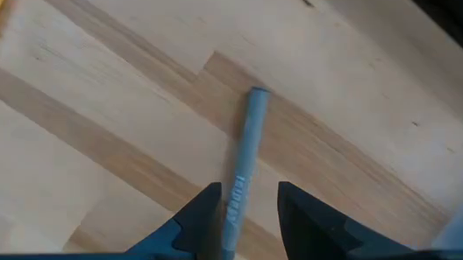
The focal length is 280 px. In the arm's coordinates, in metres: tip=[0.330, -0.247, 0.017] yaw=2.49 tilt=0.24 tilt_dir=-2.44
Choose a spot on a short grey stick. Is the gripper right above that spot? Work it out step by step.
Short grey stick: pixel (243, 174)
Spot straight below the gripper: (247, 181)
Offset right in the image ~ -0.002 m
Offset up in the image ~ 0.004 m
Image right, in the arm's axes = (cos(yaw), sin(yaw)) = (cos(2.49), sin(2.49)) = (-0.795, 0.606)
Image up, in the arm's axes = (-sin(yaw), cos(yaw)) = (-0.606, -0.795)
Move = offset right * image right + offset up * image up = -0.002 * (-0.795, 0.606) + 0.004 * (-0.606, -0.795) = (-0.001, -0.004) m
New position = tip + move = (0.330, -0.247) + (-0.001, -0.004) = (0.329, -0.251) m
Distance to move = sqrt((-0.001)**2 + (-0.004)**2) = 0.004 m
Lined up (within 0.02 m)? 0.004 < 0.02, so yes
